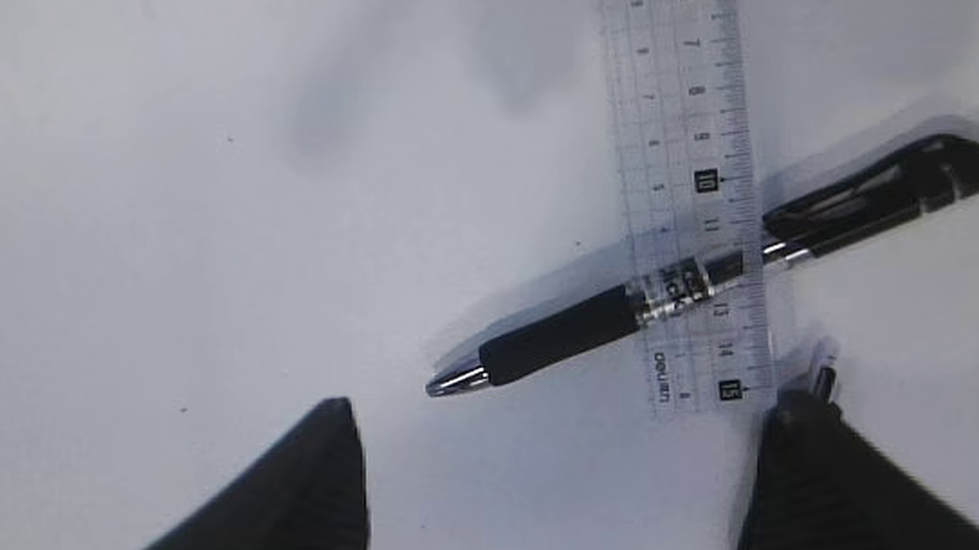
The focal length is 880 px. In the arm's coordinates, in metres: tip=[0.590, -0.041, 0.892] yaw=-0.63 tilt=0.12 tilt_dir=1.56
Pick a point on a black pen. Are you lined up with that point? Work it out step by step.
Black pen: at (936, 170)
Spot straight below the gripper: (575, 212)
Gap right in the image ≈ 0.079 m
Gap up in the image ≈ 0.014 m
Image right, in the arm's axes = (cos(yaw), sin(yaw)) = (cos(-0.63), sin(-0.63)) = (0.808, -0.589)
Image up, in the arm's axes = (-sin(yaw), cos(yaw)) = (0.589, 0.808)
Move = gap right · image right + gap up · image up = 0.079 · (0.808, -0.589) + 0.014 · (0.589, 0.808) = (0.072, -0.035) m
New position = tip + move = (0.590, -0.041) + (0.072, -0.035) = (0.662, -0.076) m
Length of the move = √(0.072² + (-0.035)²) = 0.080 m
Lined up (within 0.02 m)? 0.080 ≥ 0.02, so no
